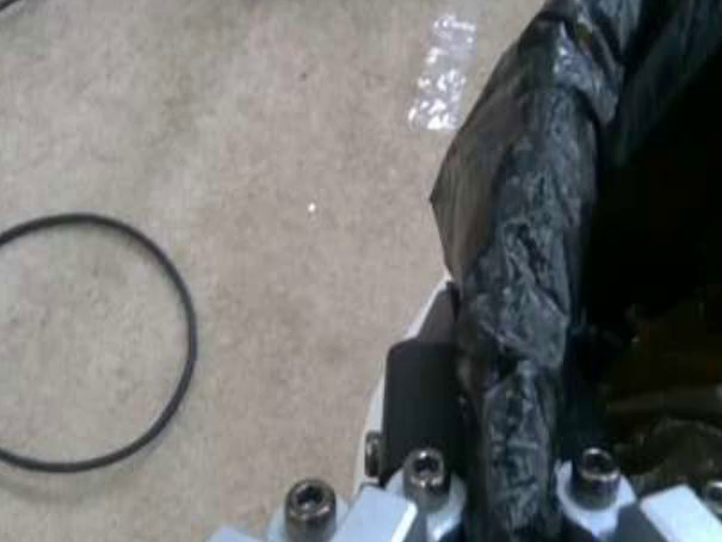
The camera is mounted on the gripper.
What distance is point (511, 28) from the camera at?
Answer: ~69.6 centimetres
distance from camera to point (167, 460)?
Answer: ~45.9 centimetres
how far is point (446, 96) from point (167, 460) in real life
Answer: ~39.4 centimetres
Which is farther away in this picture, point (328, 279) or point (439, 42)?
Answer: point (439, 42)
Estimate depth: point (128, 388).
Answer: ~47.9 centimetres
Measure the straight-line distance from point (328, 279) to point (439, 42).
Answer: ~27.0 centimetres
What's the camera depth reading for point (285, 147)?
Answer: ~59.0 centimetres
